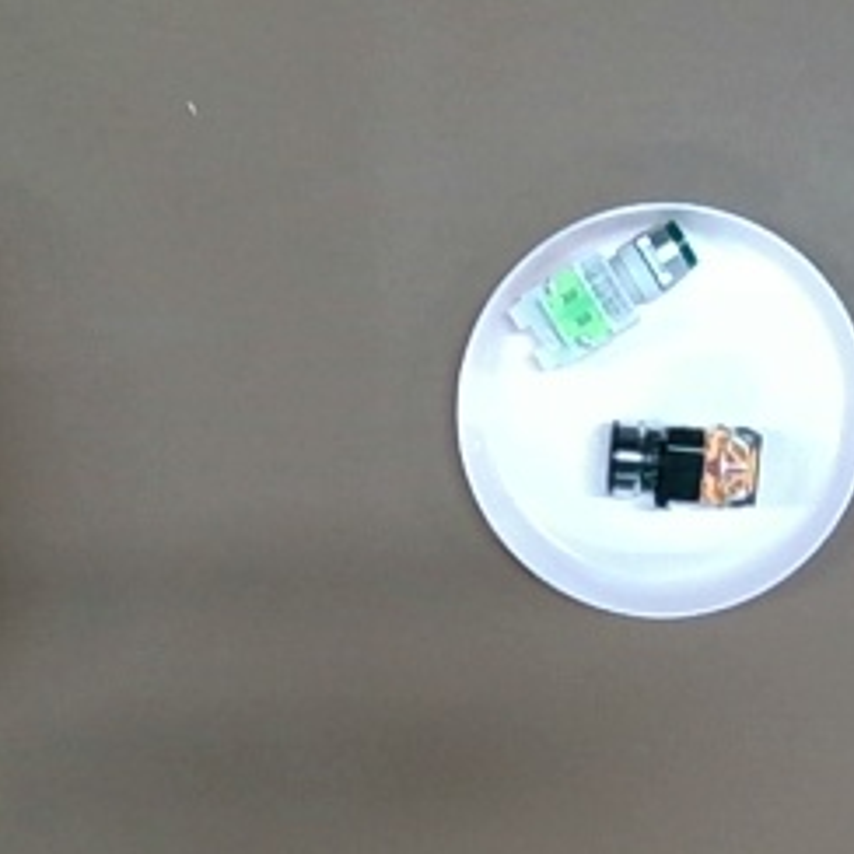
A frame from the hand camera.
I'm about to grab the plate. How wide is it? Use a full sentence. To fit around the plate, the fingers should spread 7.3 inches.
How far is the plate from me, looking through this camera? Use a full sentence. In this image, the depth of the plate is roughly 24.2 inches.
